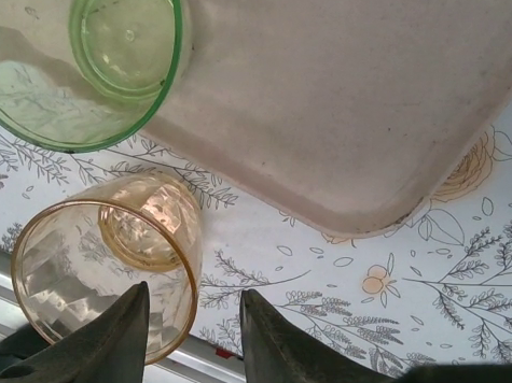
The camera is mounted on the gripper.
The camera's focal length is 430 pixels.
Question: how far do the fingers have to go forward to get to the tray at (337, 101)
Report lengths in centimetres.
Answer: 9.0 cm

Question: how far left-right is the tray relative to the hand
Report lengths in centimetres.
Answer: right: 6.4 cm

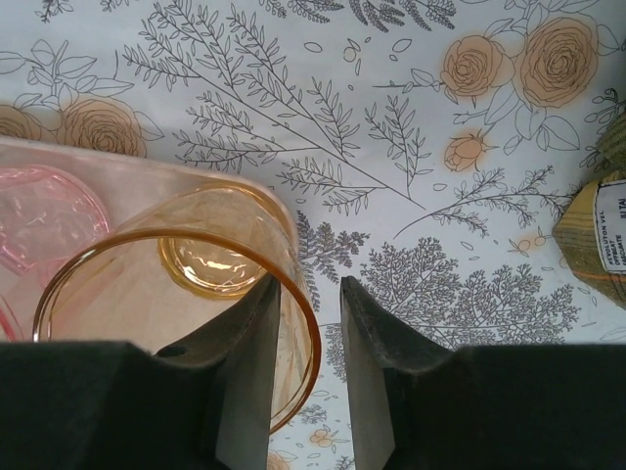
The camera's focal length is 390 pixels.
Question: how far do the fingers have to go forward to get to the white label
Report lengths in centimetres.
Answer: 4.1 cm

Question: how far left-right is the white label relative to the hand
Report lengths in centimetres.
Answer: right: 13.7 cm

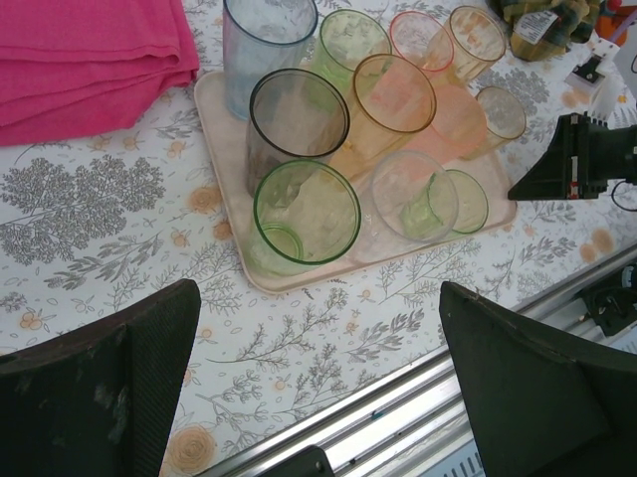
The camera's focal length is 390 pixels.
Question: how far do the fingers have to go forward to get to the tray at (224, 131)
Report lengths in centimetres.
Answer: 29.6 cm

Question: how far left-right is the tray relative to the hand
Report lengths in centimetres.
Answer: left: 10.8 cm

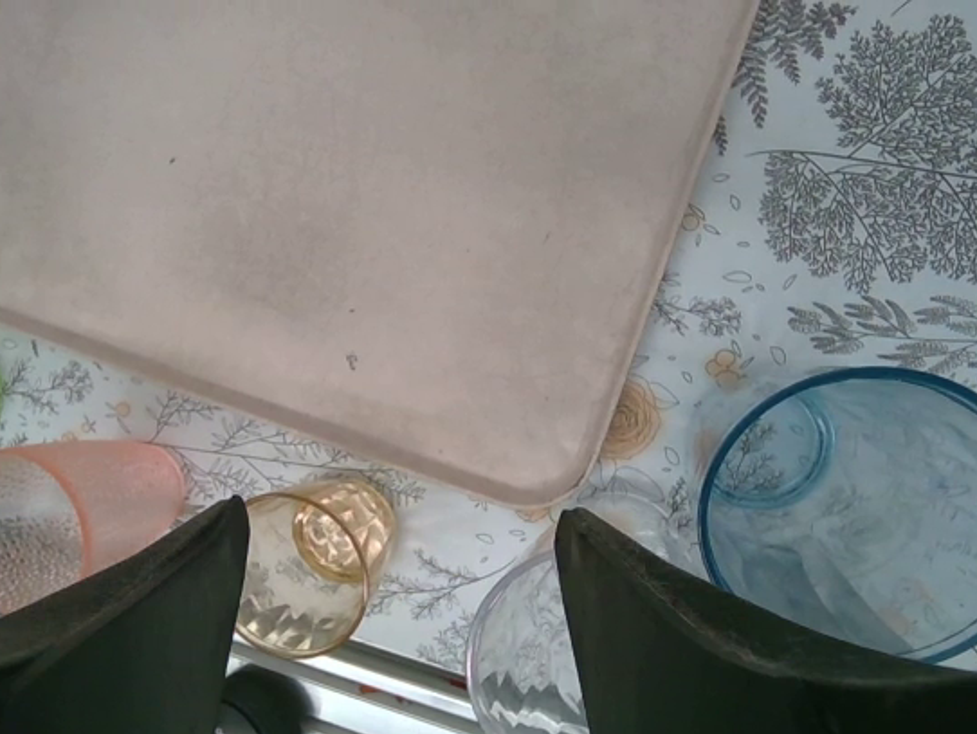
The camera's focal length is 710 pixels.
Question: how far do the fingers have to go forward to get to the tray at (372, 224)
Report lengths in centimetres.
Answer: 21.6 cm

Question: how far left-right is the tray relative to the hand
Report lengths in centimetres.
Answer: left: 1.7 cm

